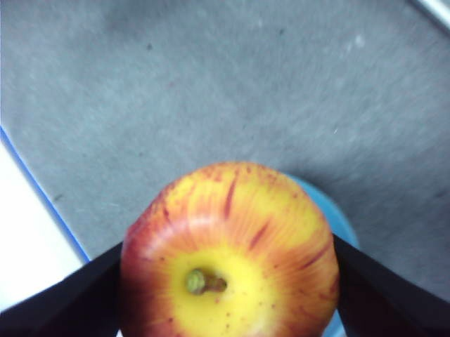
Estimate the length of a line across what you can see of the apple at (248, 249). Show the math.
Actual span ≈ 6.2 cm
Edge pixels: (122, 249), (334, 249)
Apparent span = 334 - 122 = 212 px
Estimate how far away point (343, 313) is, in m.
0.102
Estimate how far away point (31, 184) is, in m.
0.283
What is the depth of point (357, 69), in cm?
27.7
